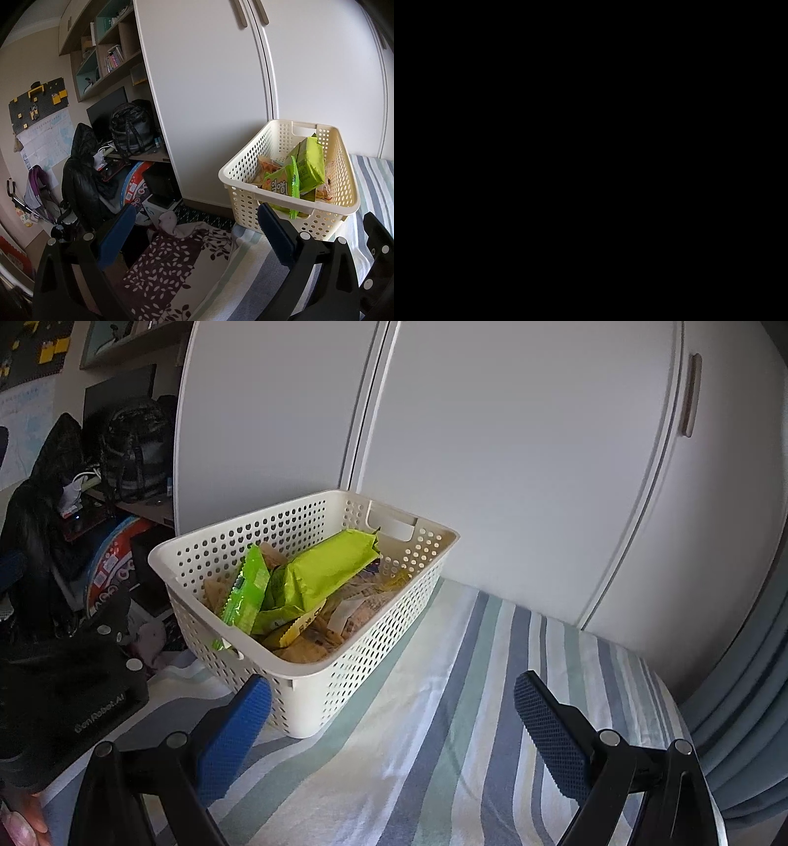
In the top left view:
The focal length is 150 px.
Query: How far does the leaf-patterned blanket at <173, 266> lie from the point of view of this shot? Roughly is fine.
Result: Approximately 22 inches
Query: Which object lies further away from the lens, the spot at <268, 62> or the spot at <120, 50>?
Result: The spot at <120, 50>
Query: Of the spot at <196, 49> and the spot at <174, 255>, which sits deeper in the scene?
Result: The spot at <174, 255>
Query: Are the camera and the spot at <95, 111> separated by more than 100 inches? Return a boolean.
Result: False
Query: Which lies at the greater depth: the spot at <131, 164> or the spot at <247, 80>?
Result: The spot at <131, 164>
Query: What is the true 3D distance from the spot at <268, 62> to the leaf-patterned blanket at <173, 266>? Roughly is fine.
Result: Approximately 33 inches
